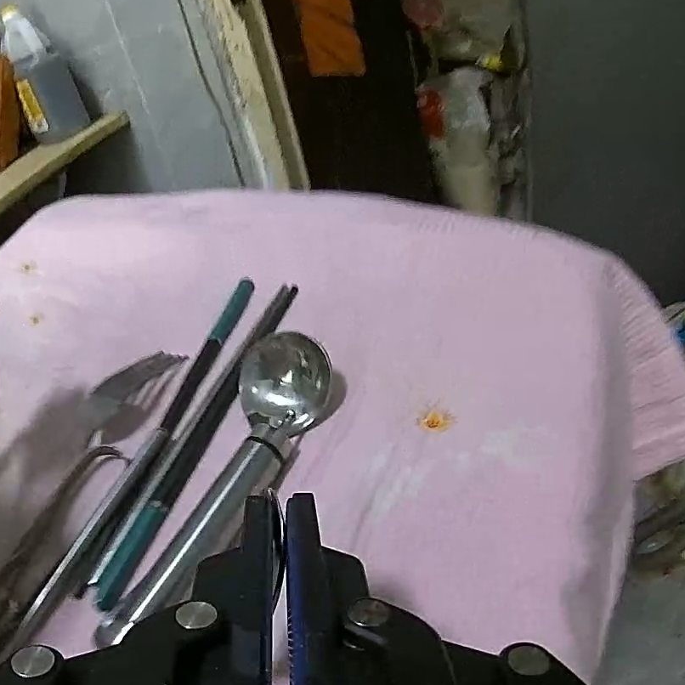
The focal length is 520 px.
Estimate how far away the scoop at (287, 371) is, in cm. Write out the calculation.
Physical size ≈ 4.2 cm
Edges: (278, 430), (294, 331)
Apparent size = √((294 − 278)² + (430 − 331)²) = 100 px
Depth = focal length × physical size ÷ apparent size = 520 × 4.2 ÷ 100 = 21.8 cm
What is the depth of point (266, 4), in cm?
58.0
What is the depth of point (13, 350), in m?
0.313
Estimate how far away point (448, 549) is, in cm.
16.2
